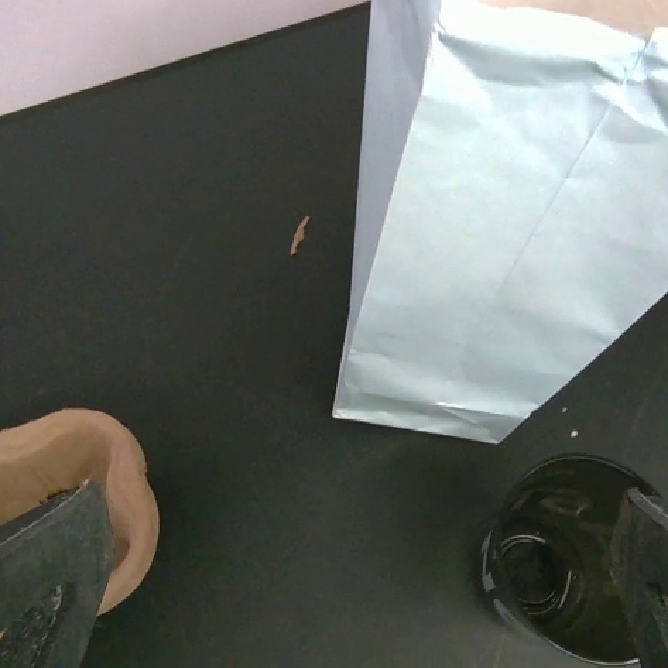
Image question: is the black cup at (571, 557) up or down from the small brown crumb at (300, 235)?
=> down
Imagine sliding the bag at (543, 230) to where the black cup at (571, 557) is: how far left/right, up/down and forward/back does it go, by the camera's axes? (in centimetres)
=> right: 5.6, down: 16.6 and forward: 11.8
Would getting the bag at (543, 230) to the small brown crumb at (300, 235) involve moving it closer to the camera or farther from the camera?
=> farther
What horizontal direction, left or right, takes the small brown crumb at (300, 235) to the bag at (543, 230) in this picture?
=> right
